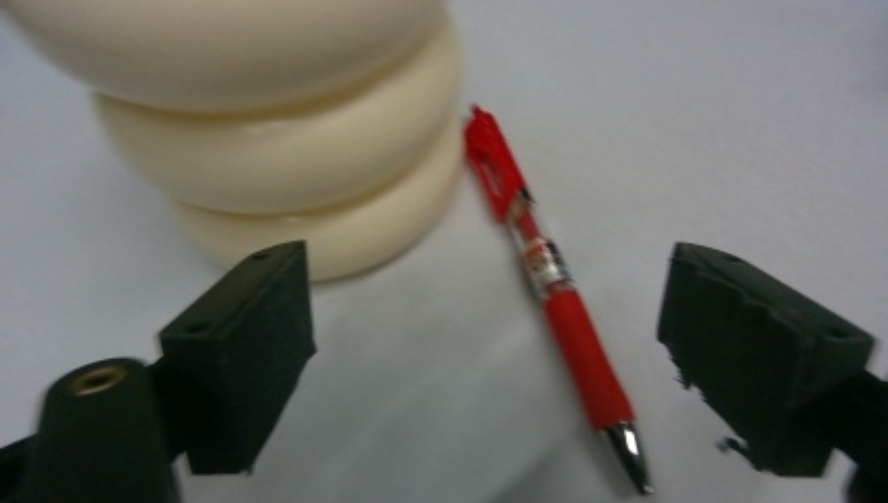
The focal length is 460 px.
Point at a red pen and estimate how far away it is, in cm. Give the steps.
Position in the image: (553, 304)
Opposite edges: (543, 308), (577, 292)
Size in pixels = √((577 - 543)² + (308 - 292)²) = 38 px
True size ≈ 1.1 cm
Depth = focal length × true size / size in pixels = 460 × 1.1 / 38 = 13.3 cm
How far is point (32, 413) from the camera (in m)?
0.12
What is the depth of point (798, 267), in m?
0.15
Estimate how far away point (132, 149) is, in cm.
10.7
